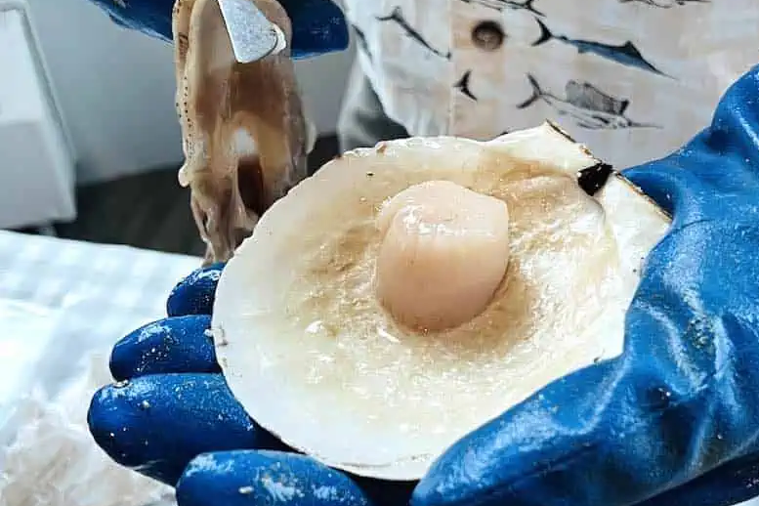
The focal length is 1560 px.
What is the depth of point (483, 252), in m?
0.465
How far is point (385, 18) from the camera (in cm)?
64.6
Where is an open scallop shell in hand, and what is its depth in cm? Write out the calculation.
Position in the image: (401, 368)
Endpoints: (226, 376), (652, 204)
Size in pixels = sqrt((652 - 226)^2 + (376 - 204)^2) = 459 px
Physical size ≈ 13.9 cm
Depth = focal length * physical size / size in pixels = 1560 * 13.9 / 459 = 47.2 cm
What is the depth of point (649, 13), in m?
0.577
